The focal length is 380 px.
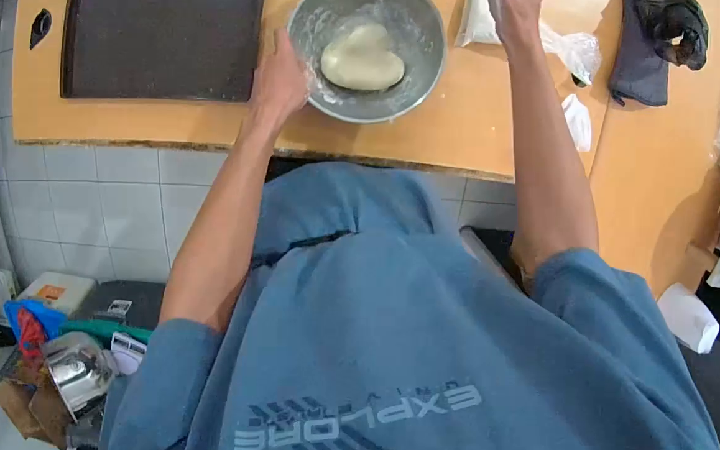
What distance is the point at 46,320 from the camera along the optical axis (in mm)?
1015

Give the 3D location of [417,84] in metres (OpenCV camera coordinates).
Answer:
(0.085, -0.211, 0.540)

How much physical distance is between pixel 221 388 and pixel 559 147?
1.205 ft

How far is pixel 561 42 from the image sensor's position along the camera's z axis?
1.689 ft

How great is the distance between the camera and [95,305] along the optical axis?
1252 mm

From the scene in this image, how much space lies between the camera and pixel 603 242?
78.7cm

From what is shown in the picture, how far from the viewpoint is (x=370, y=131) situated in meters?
0.610

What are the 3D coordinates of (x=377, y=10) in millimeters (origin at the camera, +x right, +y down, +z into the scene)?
(23, -328, 517)

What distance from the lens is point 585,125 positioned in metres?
0.602

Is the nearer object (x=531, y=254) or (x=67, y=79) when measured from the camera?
(x=531, y=254)

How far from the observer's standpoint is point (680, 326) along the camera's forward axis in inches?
30.26

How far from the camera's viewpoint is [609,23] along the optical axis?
53.3cm

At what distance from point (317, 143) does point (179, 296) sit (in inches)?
14.19

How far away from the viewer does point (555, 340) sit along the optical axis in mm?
236

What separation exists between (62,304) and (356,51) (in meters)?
1.451

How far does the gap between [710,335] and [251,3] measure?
135.1 cm

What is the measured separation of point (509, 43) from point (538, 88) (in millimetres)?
65

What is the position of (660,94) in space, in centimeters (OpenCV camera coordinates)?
(62.7, -27.6, 58.2)

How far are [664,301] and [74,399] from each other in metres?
1.735
